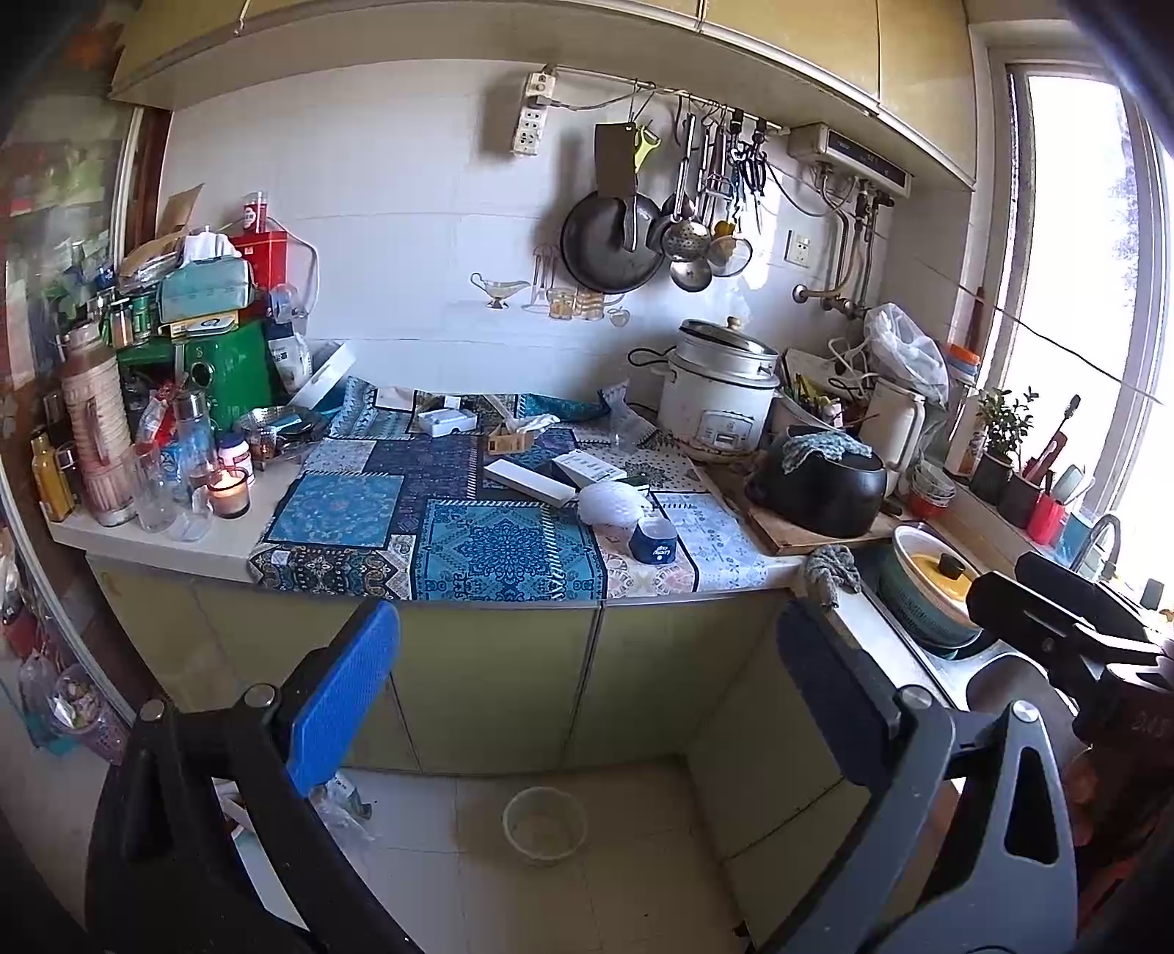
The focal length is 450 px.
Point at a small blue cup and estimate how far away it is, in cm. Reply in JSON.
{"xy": [654, 540], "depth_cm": 61.3}
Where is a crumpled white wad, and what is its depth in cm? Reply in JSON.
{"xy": [615, 503], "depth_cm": 65.6}
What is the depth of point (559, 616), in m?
0.64
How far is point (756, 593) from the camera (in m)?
0.70
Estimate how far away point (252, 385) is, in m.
0.70
